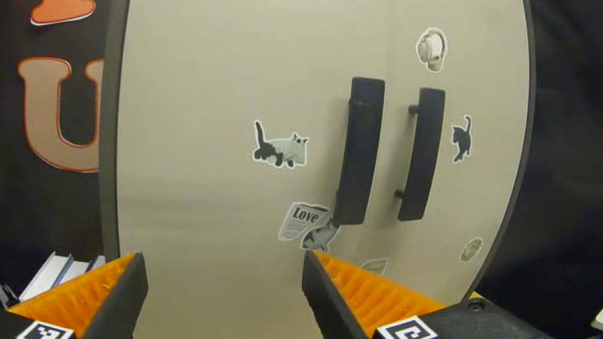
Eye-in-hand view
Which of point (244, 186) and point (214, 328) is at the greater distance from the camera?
point (214, 328)

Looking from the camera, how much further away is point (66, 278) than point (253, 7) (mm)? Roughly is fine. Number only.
116

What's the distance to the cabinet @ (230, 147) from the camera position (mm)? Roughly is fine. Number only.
274

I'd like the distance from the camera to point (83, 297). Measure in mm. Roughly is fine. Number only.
93

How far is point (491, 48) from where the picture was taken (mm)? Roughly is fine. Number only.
321

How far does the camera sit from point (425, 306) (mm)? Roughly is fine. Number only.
105

